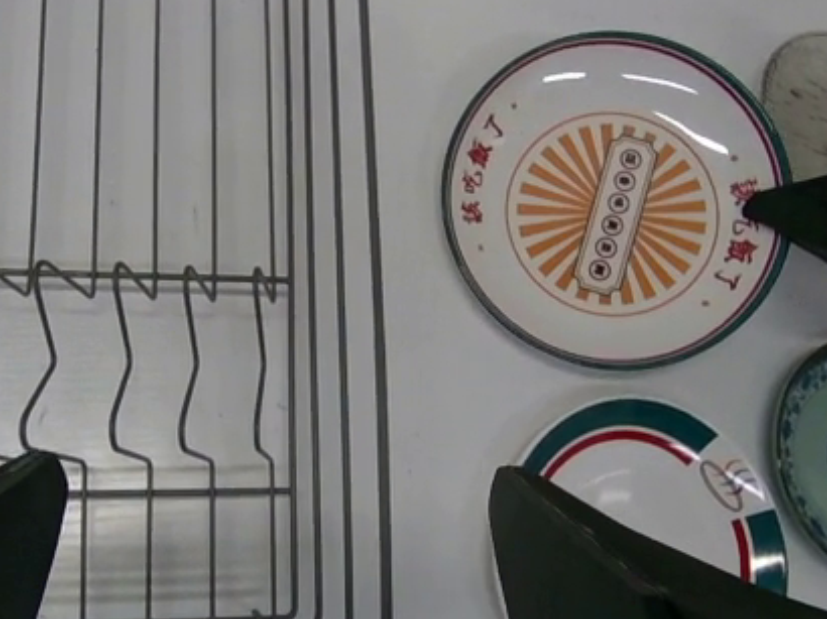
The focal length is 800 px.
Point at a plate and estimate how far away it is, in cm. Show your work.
Location: (608, 162)
Edge pixels: (615, 33), (615, 367)
Apparent size = 367 - 33 = 334 px
Real size: about 20.1 cm
Depth = focal length * real size / apparent size = 800 * 20.1 / 334 = 48.1 cm
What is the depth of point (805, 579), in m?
0.464
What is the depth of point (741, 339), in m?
0.485
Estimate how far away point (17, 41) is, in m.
0.431
